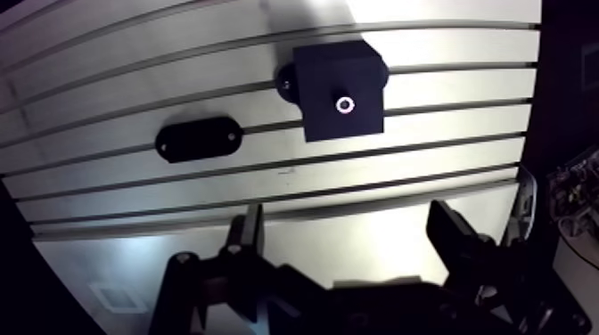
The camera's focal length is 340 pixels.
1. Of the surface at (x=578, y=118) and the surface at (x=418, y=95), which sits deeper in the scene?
My answer is the surface at (x=578, y=118).
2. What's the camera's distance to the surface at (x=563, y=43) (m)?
The surface at (x=563, y=43) sits about 1.174 metres away.
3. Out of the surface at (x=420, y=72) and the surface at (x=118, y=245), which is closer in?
Looks like the surface at (x=420, y=72).
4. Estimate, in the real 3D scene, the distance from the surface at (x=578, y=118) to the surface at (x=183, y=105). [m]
About 2.049 metres apart.
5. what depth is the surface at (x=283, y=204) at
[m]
The camera is 0.444 metres from the surface at (x=283, y=204).
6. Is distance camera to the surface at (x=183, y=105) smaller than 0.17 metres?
Nope.
